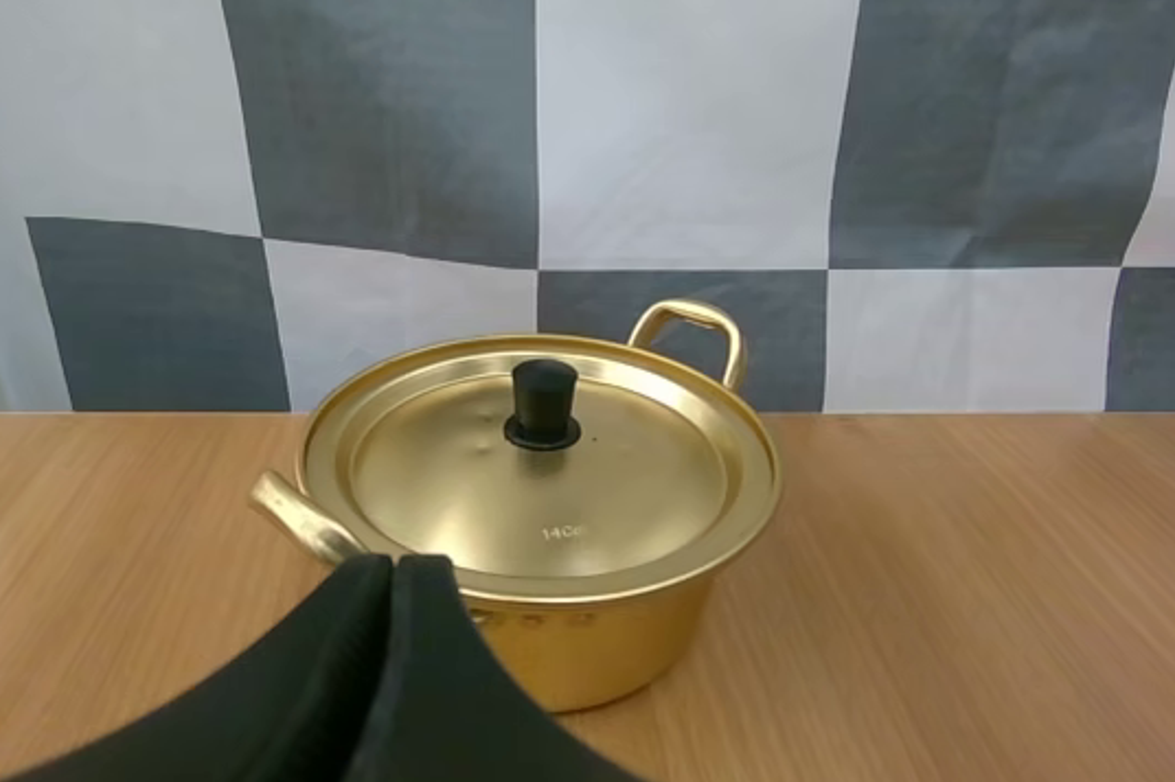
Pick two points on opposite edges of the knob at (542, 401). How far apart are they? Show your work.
Physical span: about 3.1 cm
Endpoints: (542, 360), (542, 450)
Span in pixels = 450 - 360 = 90 px
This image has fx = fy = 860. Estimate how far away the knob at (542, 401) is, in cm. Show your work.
Depth = focal length * physical span / span in pixels = 860 * 3.1 / 90 = 29.6 cm
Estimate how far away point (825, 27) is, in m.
0.417
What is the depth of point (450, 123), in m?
0.432
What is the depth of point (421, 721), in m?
0.070
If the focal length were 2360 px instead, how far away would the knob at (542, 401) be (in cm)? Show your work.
Depth = focal length * physical span / span in pixels = 2360 * 3.1 / 90 = 81.3 cm
